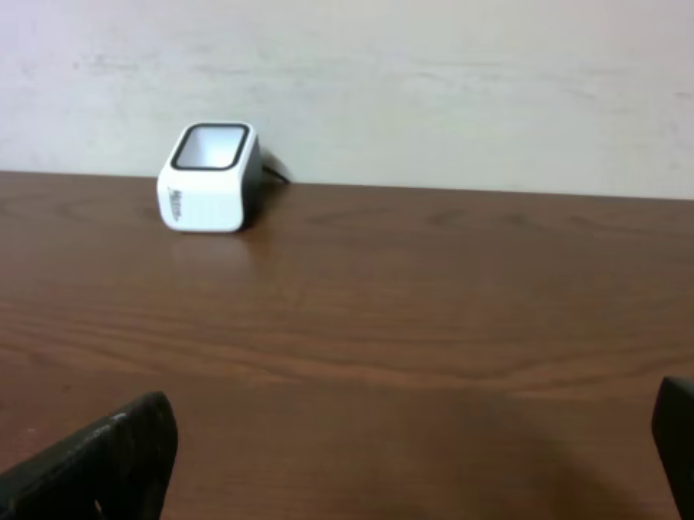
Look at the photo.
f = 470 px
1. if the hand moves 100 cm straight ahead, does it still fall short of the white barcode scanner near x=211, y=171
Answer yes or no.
No.
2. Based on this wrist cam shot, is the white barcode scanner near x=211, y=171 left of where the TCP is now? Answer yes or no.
Yes.
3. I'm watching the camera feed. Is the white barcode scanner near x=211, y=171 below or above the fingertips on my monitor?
Above.
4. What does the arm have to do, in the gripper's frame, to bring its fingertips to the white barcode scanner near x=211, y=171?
20.0 cm to the left, 4.6 cm down, 39.8 cm forward.
